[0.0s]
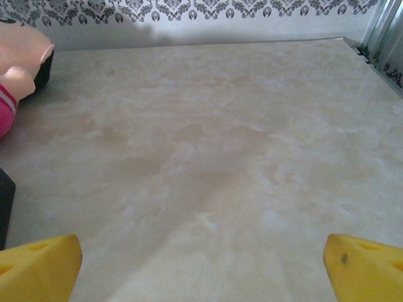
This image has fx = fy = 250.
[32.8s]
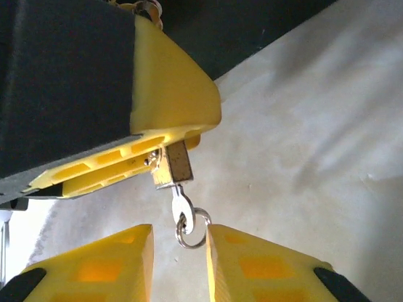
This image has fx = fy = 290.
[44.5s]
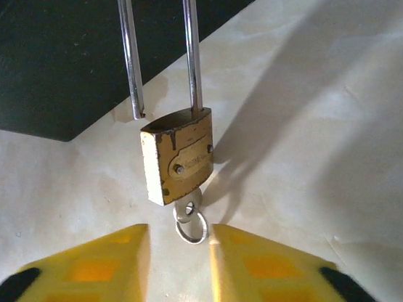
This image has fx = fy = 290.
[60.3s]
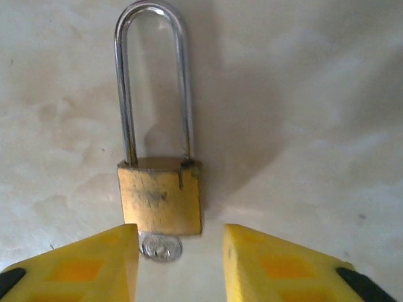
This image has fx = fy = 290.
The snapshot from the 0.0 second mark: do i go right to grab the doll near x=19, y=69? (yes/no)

No

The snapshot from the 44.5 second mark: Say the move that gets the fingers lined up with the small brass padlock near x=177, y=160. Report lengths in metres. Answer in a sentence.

Move 0.001 m left and 0.024 m up to align with the small brass padlock near x=177, y=160.

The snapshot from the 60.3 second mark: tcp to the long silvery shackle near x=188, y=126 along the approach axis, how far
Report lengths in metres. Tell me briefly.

Approx. 0.024 m.

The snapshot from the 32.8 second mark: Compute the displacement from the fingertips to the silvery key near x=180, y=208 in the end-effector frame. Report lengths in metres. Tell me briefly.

Roughly 0.000 m left, 0.005 m up and 0.010 m forward.

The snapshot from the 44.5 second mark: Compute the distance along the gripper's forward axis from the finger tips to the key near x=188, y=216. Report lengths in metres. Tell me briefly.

0.019 m ahead.

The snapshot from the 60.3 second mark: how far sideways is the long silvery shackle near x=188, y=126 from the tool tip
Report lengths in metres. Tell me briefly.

Approximately 0.003 m right.

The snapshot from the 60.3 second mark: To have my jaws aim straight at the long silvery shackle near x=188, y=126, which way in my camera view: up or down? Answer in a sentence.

The answer is up.

